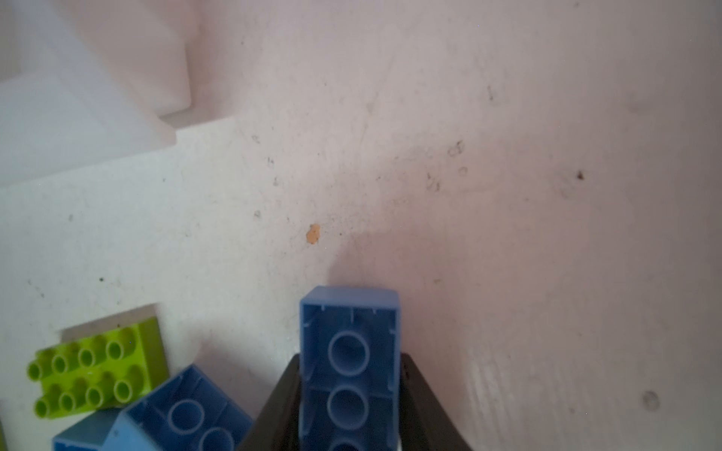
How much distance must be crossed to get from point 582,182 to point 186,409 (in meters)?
0.169

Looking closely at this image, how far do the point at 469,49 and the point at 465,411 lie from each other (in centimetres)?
12.6

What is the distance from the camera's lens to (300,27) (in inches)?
4.16

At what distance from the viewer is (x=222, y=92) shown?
0.367 feet

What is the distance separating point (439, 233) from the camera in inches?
3.78

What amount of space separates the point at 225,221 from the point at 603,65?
152mm

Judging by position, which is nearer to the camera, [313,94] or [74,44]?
[74,44]

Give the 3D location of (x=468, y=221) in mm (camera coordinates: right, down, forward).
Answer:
(45, -1, 94)

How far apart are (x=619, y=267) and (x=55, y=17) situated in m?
0.175

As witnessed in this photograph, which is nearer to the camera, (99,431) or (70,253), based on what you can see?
(99,431)

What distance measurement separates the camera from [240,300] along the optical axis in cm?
11.2

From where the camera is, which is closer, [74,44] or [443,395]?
[74,44]

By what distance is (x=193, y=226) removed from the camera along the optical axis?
0.116 m

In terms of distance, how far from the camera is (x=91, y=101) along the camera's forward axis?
0.253ft

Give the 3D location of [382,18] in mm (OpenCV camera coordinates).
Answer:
(14, -76, 100)

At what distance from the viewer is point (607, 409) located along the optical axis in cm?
8.5

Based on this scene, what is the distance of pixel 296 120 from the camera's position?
0.106 metres
